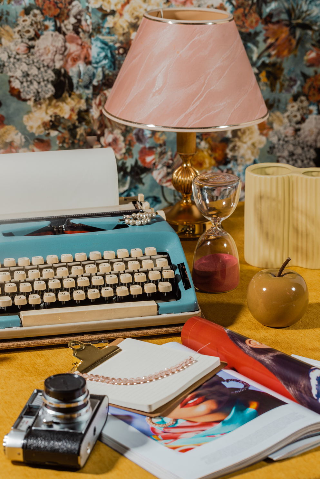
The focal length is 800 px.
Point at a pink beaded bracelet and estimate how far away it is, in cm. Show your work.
Location: (143, 378)
Opposite edges: (73, 373), (196, 361)
Span in the image = sqrt((196 - 73)^2 + (373 - 361)^2) = 124 px
Actual span: about 15.0 cm
Depth = focal length * actual span / span in the image = 800 * 15.0 / 124 = 96.8 cm
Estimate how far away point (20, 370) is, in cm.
103.6
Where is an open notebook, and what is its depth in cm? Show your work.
Location: (147, 366)
Opposite edges: (87, 383), (218, 365)
Span in the image = sqrt((218 - 87)^2 + (383 - 365)^2) = 132 px
Actual span: about 16.2 cm
Depth = focal length * actual span / span in the image = 800 * 16.2 / 132 = 98.2 cm
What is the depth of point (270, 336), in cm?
110.9
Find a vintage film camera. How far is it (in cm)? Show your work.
Location: (58, 424)
Opposite edges: (11, 460), (96, 394)
Span in the image = sqrt((96 - 11)^2 + (460 - 394)^2) = 108 px
Actual span: about 11.5 cm
Depth = focal length * actual span / span in the image = 800 * 11.5 / 108 = 85.2 cm
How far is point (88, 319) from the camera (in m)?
1.092
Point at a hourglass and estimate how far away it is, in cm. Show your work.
Location: (215, 238)
Opposite edges: (215, 291), (216, 173)
Span in the image = sqrt((216 - 215)^2 + (291 - 173)^2) = 118 px
Actual span: about 18.2 cm
Depth = focal length * actual span / span in the image = 800 * 18.2 / 118 = 123.4 cm
